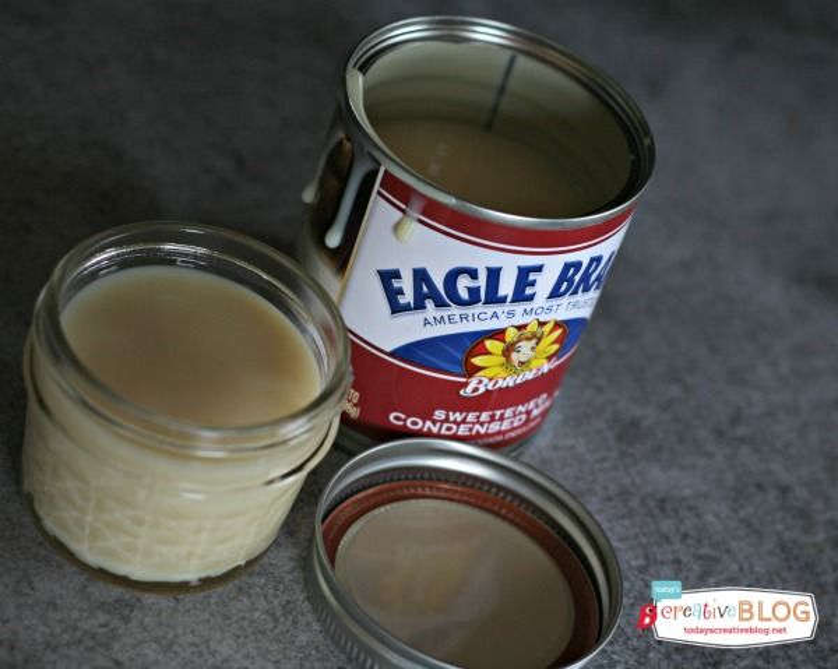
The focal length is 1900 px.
**Does the glass mason jar measure less than 4 centimetres from side to side?
(A) Yes (B) No**
B

**I need the length of the can rim seen at [530, 49].
(A) 18.4 centimetres (B) 28.1 centimetres (C) 7.9 centimetres (D) 12.0 centimetres**
C

**In the real world, how wide is the can label?
(A) 15.5 centimetres (B) 1.5 centimetres (C) 7.2 centimetres (D) 3.3 centimetres**
C

**Not the length, the width: how wide is the metal can seen at [467, 222]?
(A) 4.8 centimetres (B) 7.6 centimetres**
B

**what depth is the can rim seen at [530, 49] at
(A) 25.7 centimetres (B) 47.8 centimetres (C) 165.0 centimetres (D) 88.8 centimetres**
B

